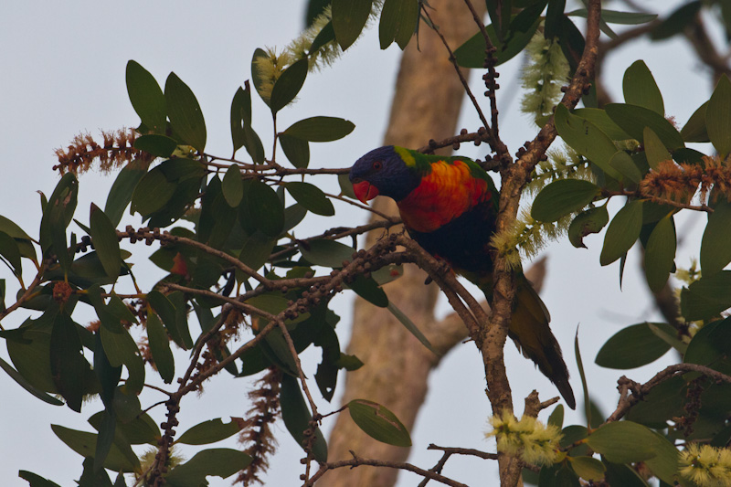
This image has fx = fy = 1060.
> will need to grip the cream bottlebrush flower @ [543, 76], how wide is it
approximately 3.4cm
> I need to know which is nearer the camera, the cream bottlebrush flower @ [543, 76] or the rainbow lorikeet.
the cream bottlebrush flower
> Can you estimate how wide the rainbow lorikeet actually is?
approximately 7.4cm
